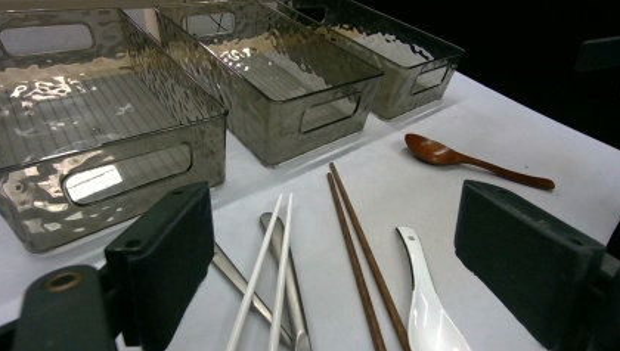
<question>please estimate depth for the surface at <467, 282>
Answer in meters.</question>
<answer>Looks like 0.263 meters.</answer>
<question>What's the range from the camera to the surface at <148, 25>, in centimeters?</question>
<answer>40.3 centimeters, roughly.</answer>
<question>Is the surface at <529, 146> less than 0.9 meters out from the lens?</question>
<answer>yes</answer>
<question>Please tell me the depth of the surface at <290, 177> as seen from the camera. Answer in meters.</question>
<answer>0.319 meters.</answer>
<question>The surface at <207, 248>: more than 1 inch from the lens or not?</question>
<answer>yes</answer>
